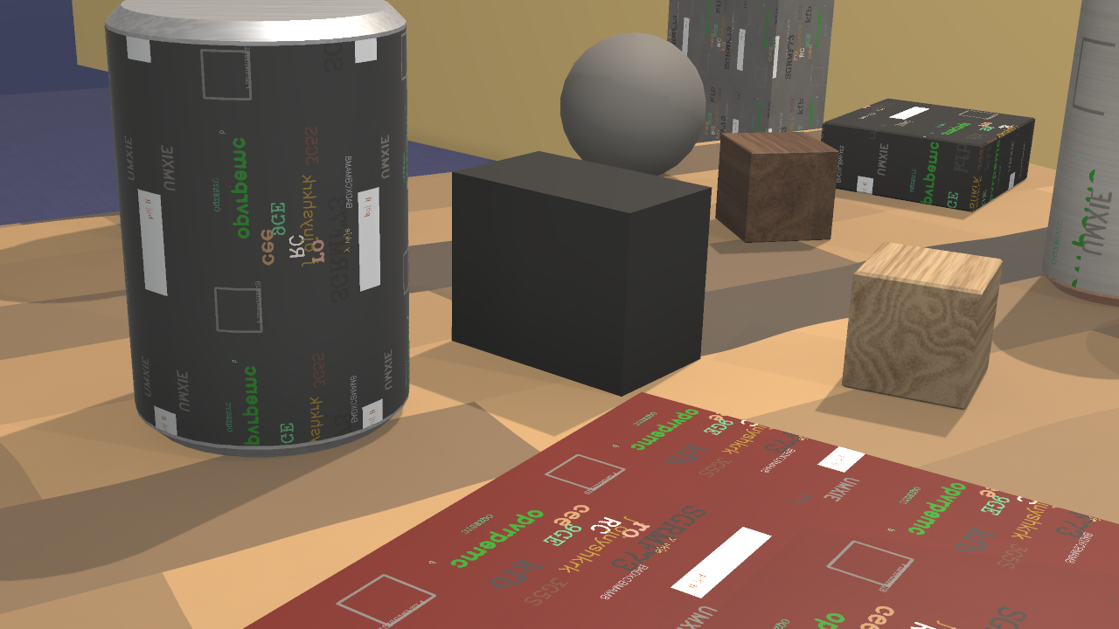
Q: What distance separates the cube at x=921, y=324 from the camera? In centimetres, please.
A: approximately 39.3 cm
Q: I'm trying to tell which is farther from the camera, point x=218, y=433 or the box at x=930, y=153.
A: the box at x=930, y=153
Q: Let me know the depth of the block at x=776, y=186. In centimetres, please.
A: approximately 54.4 cm
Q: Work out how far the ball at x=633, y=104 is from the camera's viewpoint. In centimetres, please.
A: approximately 60.2 cm
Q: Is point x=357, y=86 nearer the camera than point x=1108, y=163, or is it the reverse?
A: point x=357, y=86
